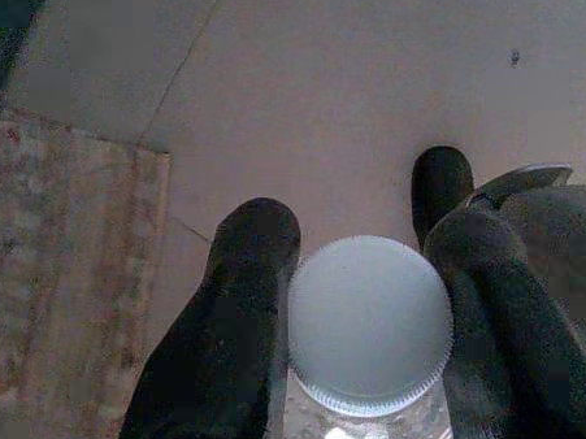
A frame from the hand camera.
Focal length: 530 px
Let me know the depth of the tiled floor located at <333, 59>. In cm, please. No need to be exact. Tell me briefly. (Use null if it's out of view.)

Roughly 61 cm.

